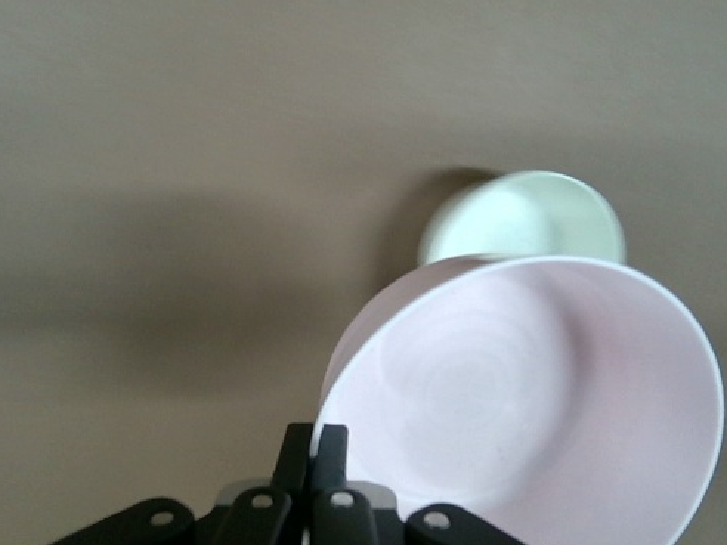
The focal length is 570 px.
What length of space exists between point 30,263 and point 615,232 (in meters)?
0.333

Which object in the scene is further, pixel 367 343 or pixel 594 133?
pixel 594 133

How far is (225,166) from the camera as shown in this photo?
1.011 ft

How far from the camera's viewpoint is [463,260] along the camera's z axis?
0.172 m

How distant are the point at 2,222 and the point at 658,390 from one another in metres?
0.307

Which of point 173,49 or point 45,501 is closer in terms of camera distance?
point 173,49

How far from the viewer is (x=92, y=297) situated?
0.312 metres

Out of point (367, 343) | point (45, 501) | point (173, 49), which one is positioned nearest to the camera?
point (367, 343)

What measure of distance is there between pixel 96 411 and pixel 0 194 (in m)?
0.132

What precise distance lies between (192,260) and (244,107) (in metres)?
0.089

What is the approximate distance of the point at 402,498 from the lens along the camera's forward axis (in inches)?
8.21

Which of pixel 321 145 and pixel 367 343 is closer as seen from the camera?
pixel 367 343

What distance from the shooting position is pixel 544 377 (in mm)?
208

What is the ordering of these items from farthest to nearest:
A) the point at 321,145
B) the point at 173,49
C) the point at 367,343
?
the point at 321,145 > the point at 173,49 > the point at 367,343

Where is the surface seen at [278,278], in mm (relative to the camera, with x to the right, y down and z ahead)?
(-50, 3, 333)

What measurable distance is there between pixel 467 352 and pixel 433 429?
0.032 meters

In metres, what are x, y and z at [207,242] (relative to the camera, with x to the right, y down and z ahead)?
(-0.087, -0.017, 0.318)

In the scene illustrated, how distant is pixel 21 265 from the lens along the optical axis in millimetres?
298

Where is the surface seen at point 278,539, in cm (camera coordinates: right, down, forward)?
(-1.6, 5.0, 10.6)

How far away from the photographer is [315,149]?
317mm

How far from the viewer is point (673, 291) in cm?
40.2

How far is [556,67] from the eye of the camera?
336mm

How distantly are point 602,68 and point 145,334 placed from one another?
1.021 feet
